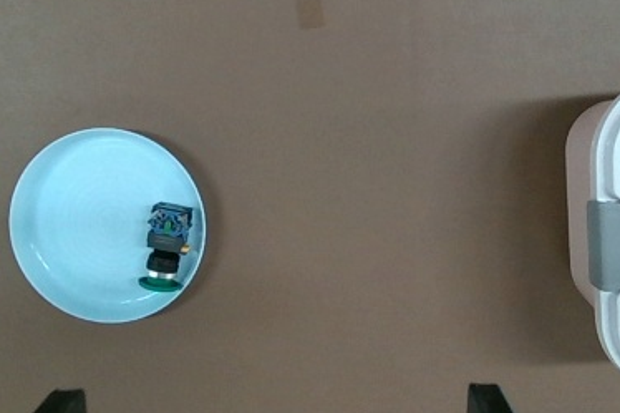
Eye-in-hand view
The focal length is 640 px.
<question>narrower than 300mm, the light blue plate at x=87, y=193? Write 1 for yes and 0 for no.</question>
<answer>1</answer>
